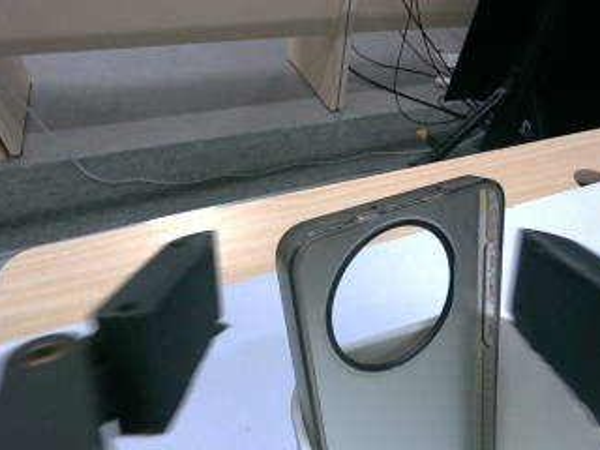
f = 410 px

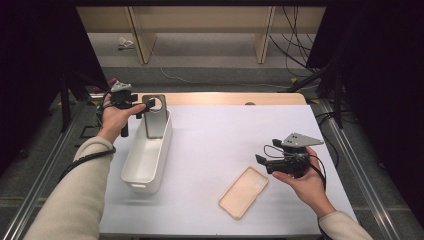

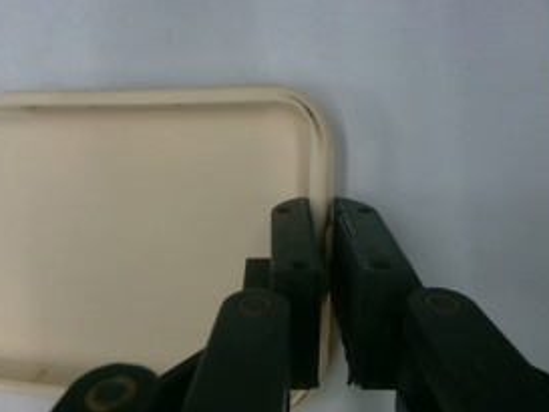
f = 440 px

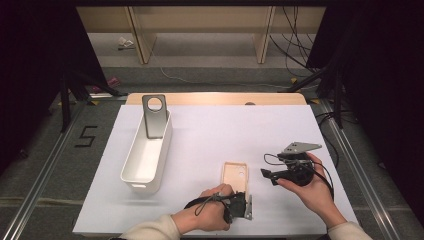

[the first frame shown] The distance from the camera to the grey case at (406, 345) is 15 centimeters.
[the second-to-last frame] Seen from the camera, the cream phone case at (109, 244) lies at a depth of 12 centimeters.
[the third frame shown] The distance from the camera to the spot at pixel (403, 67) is 11 centimeters.
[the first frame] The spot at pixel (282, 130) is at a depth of 166 centimeters.
